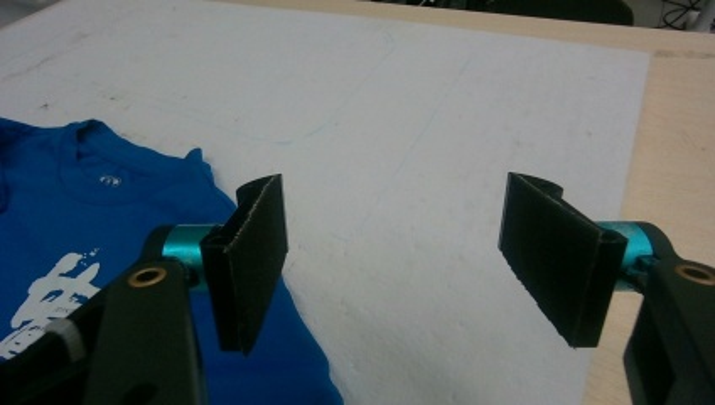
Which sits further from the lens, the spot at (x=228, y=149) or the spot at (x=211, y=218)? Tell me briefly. That would be the spot at (x=228, y=149).
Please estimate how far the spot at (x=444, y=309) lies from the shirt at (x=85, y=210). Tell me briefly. About 245 mm apart.
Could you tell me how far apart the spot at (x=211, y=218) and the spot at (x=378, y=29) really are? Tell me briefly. 259 mm or so.
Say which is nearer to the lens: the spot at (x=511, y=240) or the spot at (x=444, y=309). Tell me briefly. It looks like the spot at (x=511, y=240) is nearer.
